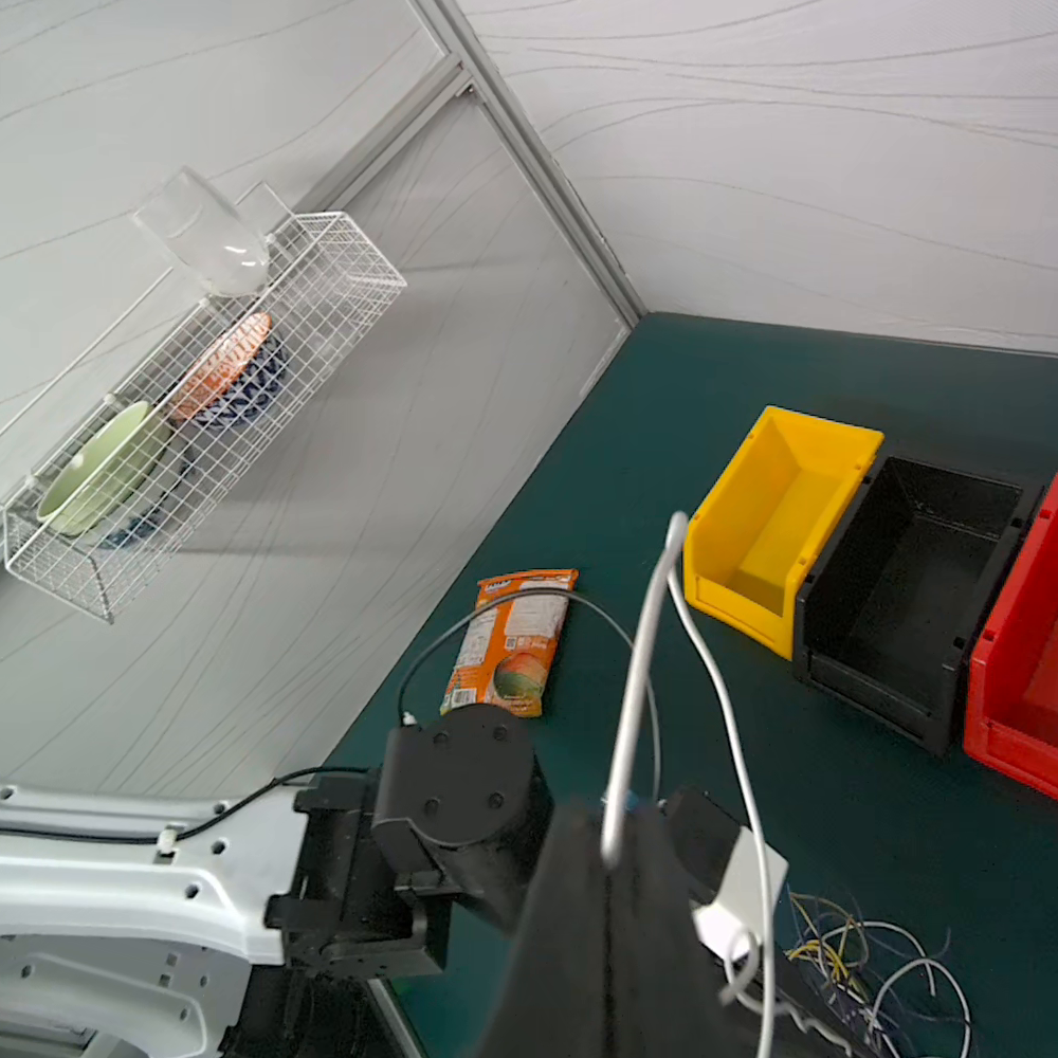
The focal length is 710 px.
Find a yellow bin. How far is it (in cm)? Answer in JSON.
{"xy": [764, 522], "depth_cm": 67.6}
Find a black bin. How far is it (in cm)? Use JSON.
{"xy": [898, 593], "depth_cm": 58.0}
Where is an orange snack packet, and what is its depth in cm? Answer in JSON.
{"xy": [510, 636], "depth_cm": 74.6}
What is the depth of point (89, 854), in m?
0.308
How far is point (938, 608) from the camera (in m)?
0.556
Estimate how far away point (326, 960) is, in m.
0.319
